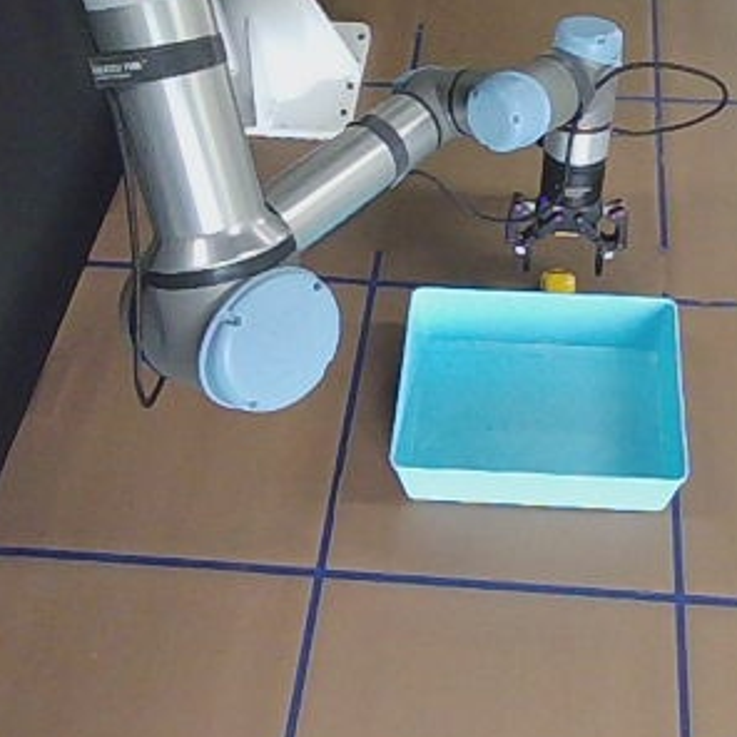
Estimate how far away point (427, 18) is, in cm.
157.8
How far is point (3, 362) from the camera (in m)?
1.274
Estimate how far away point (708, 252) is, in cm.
128.7
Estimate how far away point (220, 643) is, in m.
0.980
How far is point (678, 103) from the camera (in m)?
1.460
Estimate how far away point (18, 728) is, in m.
0.933
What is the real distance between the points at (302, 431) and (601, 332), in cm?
39.4
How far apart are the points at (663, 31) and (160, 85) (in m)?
1.112
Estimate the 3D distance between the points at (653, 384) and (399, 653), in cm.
44.5
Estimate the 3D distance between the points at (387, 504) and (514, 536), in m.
0.152
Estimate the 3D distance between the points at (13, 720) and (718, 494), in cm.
79.2
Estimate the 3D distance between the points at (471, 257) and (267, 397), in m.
0.608
